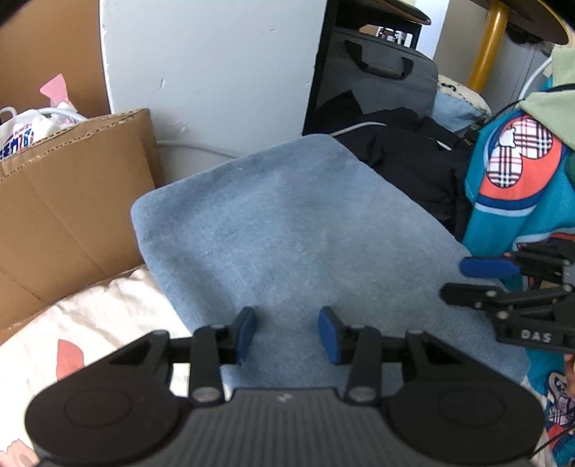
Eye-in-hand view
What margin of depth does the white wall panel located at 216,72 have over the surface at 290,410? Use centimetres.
16.3 centimetres
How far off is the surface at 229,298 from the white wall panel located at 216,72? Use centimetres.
21.9 centimetres
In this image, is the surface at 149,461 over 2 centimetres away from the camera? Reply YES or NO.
YES
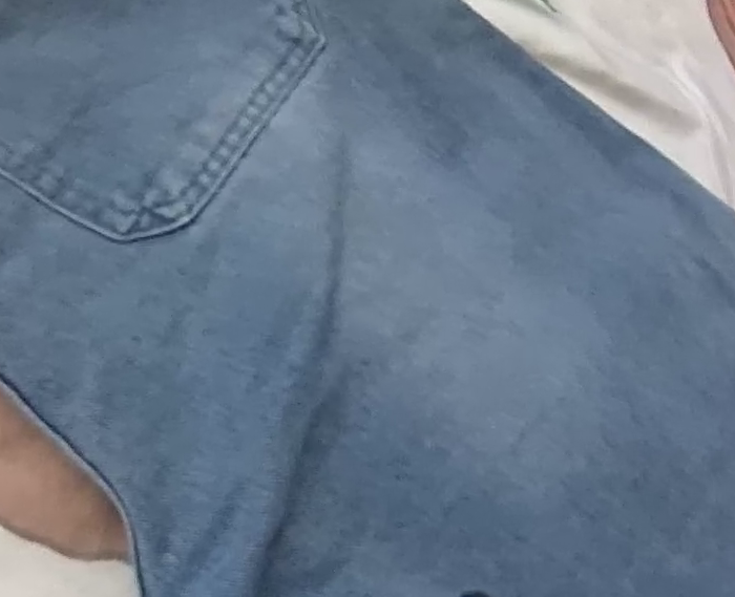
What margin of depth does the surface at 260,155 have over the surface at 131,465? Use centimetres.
6.1 centimetres
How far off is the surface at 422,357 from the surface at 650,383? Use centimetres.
10.7 centimetres
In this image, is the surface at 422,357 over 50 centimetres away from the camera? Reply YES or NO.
NO
